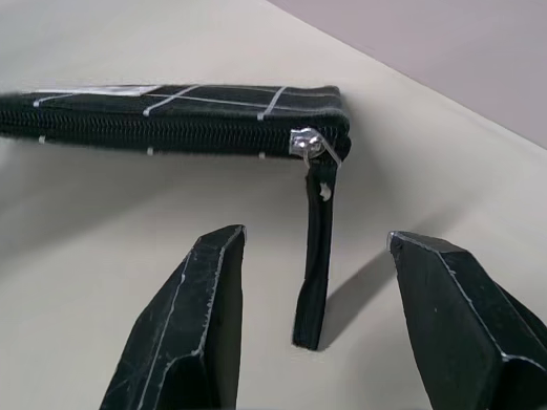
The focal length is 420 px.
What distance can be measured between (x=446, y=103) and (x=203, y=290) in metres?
0.225

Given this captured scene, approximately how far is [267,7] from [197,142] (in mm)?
264

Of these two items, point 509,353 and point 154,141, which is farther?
point 154,141

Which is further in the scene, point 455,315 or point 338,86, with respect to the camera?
point 338,86

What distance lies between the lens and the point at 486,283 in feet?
0.225

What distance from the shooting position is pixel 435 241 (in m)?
0.091

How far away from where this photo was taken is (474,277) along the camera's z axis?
7.0cm

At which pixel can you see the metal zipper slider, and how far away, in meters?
(306,143), 0.131 meters

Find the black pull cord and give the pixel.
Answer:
(316,259)

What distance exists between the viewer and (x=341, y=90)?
0.266m

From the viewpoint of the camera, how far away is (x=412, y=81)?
264mm

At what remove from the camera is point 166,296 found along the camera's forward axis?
0.224 ft

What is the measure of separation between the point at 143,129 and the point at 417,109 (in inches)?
6.48

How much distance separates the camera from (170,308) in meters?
0.066

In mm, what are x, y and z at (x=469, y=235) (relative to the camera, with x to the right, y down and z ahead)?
(86, 13, 177)

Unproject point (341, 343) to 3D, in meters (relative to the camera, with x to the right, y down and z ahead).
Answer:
(0.023, 0.047, 0.141)

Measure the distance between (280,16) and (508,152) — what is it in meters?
0.223

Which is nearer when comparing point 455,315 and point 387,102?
point 455,315

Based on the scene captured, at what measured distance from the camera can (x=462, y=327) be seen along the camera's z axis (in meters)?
0.066
